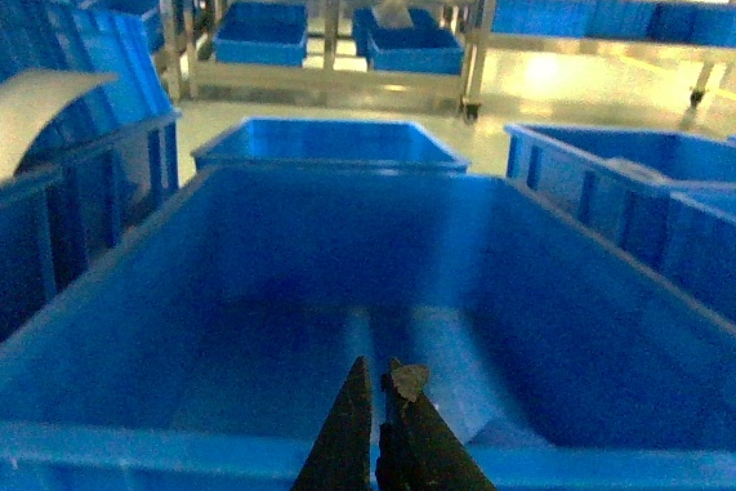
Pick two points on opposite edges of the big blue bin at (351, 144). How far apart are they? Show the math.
True span ≈ 33.2 cm
Opposite edges: (208, 143), (446, 145)
Apparent span = √((446 − 208)² + (145 − 143)²) = 238 px
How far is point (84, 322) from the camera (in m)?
0.244
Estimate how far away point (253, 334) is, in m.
0.533
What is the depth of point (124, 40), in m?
0.781
